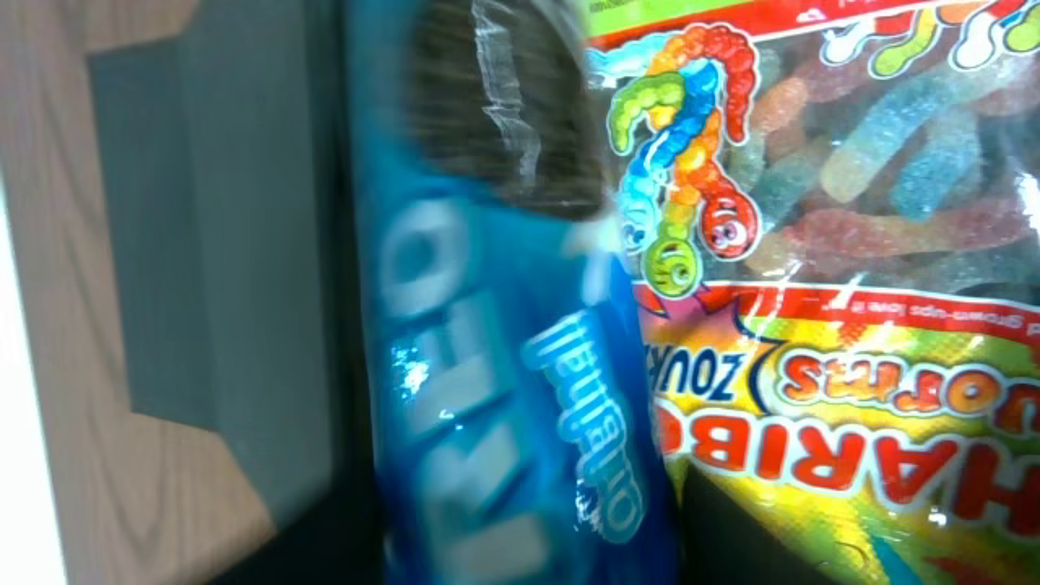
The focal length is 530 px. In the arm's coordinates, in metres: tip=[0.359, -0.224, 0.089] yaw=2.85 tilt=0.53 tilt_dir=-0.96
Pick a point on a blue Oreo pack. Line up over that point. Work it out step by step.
Blue Oreo pack: pixel (525, 486)
Where the gripper would land: (518, 480)
Gap right in the image ≈ 0.010 m
Gap up in the image ≈ 0.011 m
Image right, in the arm's axes = (cos(yaw), sin(yaw)) = (cos(2.85), sin(2.85)) = (-0.958, 0.287)
Image up, in the arm's axes = (-sin(yaw), cos(yaw)) = (-0.287, -0.958)
Move = gap right × image right + gap up × image up = 0.010 × (-0.958, 0.287) + 0.011 × (-0.287, -0.958) = (-0.013, -0.008) m
New position = tip + move = (0.359, -0.224) + (-0.013, -0.008) = (0.346, -0.232) m
Distance to move = √((-0.013)² + (-0.008)²) = 0.015 m
Lined up before moving (within 0.02 m)? 0.015 < 0.02, so yes
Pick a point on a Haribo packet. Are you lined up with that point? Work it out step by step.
Haribo packet: pixel (821, 124)
Where the gripper would land: (518, 480)
Gap right in the image ≈ 0.049 m
Gap up in the image ≈ 0.072 m
Image right, in the arm's axes = (cos(yaw), sin(yaw)) = (cos(2.85), sin(2.85)) = (-0.958, 0.287)
Image up, in the arm's axes = (-sin(yaw), cos(yaw)) = (-0.287, -0.958)
Move = gap right × image right + gap up × image up = 0.049 × (-0.958, 0.287) + 0.072 × (-0.287, -0.958) = (-0.068, -0.055) m
New position = tip + move = (0.359, -0.224) + (-0.068, -0.055) = (0.291, -0.279) m
Distance to move = √((-0.068)² + (-0.055)²) = 0.087 m
Lined up (within 0.02 m)? 0.087 ≥ 0.02, so no
